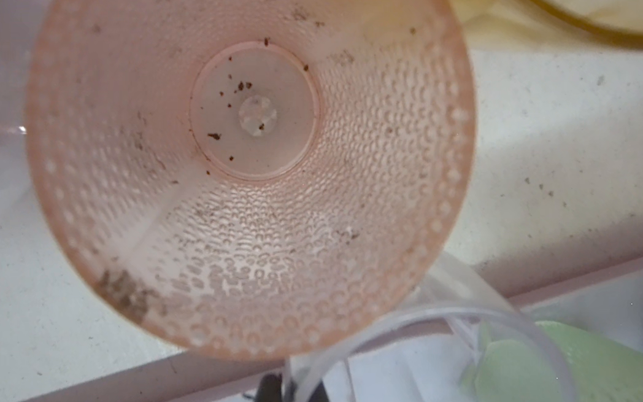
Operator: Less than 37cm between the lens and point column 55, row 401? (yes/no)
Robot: yes
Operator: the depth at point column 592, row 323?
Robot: 17.8cm
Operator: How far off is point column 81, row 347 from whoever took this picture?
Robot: 14.9cm
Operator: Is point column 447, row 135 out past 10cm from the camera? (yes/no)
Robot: no
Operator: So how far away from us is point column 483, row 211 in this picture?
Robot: 16.3cm
